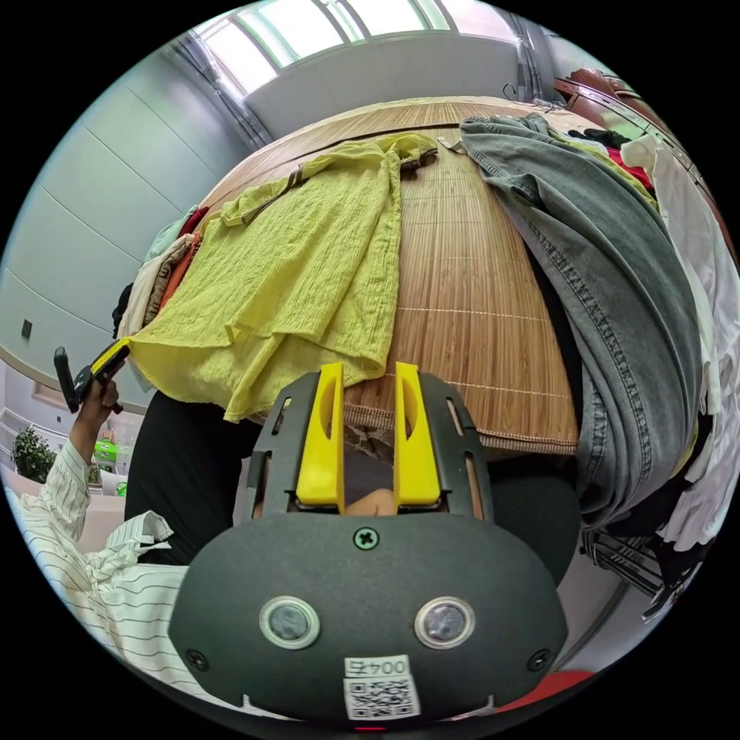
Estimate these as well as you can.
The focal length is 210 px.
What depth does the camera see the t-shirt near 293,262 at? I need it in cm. Approx. 24.8 cm
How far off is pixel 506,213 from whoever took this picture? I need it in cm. Approx. 20.5 cm
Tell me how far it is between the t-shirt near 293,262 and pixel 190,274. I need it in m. Approx. 0.442 m
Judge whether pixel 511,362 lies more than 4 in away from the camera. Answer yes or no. Yes
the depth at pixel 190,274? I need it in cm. Approx. 42.1 cm
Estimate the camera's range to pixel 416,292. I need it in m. Approx. 0.209 m
